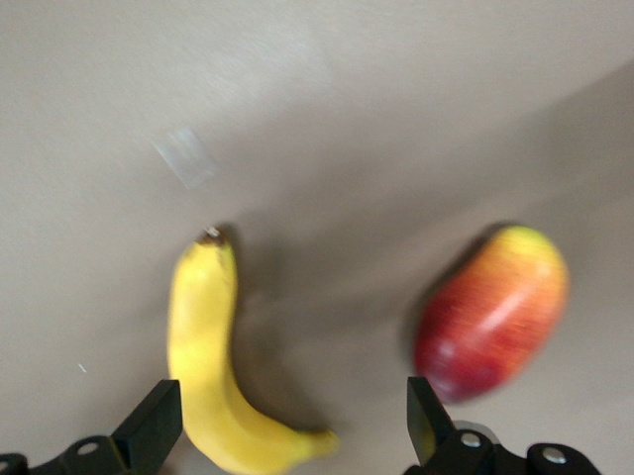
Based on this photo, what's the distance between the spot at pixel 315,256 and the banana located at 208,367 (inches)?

about 3.7 inches

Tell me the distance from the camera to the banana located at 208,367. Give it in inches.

about 9.1 inches

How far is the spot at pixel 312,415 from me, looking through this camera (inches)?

about 11.3 inches

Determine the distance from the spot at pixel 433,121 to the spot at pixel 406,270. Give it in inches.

about 3.7 inches

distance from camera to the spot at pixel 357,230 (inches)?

about 9.5 inches

